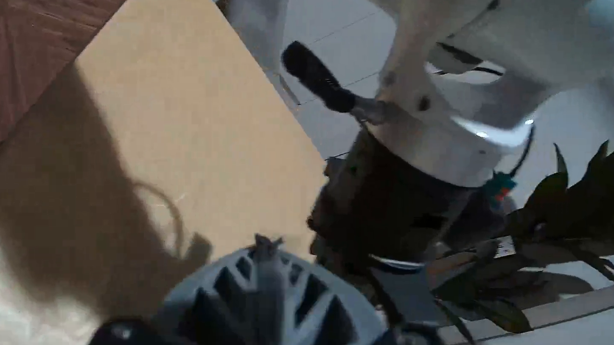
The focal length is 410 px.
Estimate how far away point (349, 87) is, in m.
2.78
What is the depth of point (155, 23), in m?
0.42
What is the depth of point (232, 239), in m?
0.40
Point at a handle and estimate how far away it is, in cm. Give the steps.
Position in the image: (301, 63)
Opposite edges: (285, 48), (351, 110)
Apparent span = sqrt((351 - 285)**2 + (110 - 48)**2) = 91 px
Physical span ~ 4.7 cm
Distance = focal length * physical span / apparent span = 410 * 4.7 / 91 = 21.2 cm
